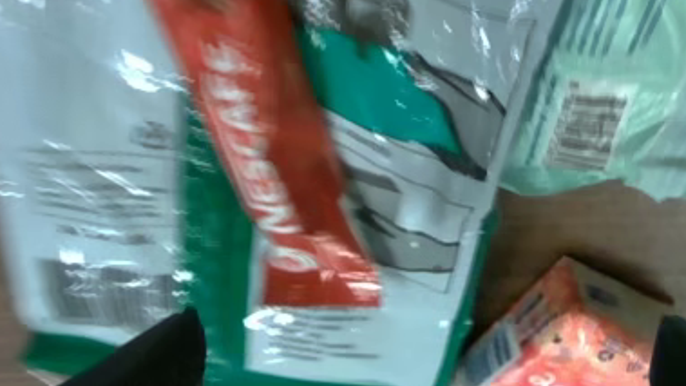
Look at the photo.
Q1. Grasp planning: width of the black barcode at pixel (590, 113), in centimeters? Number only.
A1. 1.4

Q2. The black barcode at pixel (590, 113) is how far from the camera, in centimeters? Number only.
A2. 12.7

